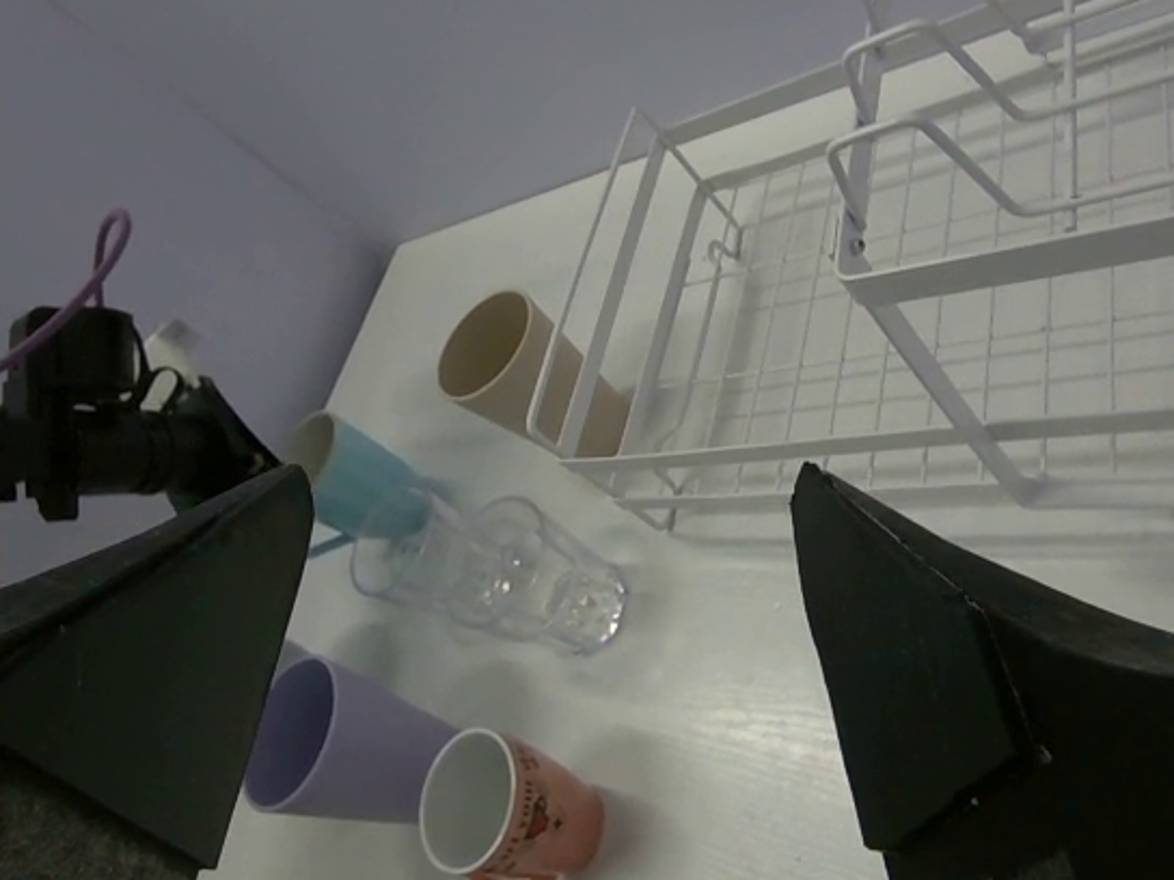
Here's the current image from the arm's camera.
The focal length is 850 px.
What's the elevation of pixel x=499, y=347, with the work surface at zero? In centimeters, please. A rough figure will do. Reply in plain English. Its height is 9 centimetres.
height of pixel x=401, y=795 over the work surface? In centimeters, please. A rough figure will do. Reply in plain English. Its height is 6 centimetres.
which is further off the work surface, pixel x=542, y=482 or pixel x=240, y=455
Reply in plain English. It's pixel x=240, y=455.
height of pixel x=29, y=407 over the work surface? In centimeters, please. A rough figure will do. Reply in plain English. It's 31 centimetres up.
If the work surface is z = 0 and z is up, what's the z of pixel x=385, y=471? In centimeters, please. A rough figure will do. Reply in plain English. Its height is 7 centimetres.
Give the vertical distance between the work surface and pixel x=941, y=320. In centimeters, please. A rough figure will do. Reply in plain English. Its height is 0 centimetres.
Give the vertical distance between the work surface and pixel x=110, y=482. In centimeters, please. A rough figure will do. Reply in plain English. It's 24 centimetres up.
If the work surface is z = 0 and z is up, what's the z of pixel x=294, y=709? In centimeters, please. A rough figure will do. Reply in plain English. It's 11 centimetres up.
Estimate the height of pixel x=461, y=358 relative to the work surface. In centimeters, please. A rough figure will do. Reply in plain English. Its height is 11 centimetres.
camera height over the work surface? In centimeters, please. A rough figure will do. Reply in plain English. The camera is at 41 centimetres.
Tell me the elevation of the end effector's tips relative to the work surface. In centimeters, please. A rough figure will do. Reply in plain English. The tips are 32 centimetres up.
